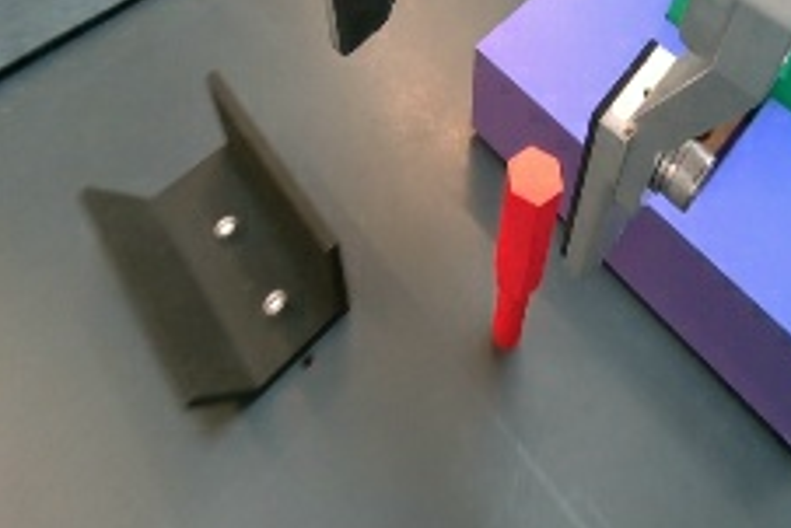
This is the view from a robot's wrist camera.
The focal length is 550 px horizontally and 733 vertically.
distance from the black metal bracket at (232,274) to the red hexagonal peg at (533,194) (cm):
17.7
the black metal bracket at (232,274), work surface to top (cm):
4.8
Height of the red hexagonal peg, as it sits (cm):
10.0
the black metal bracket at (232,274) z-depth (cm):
29.9
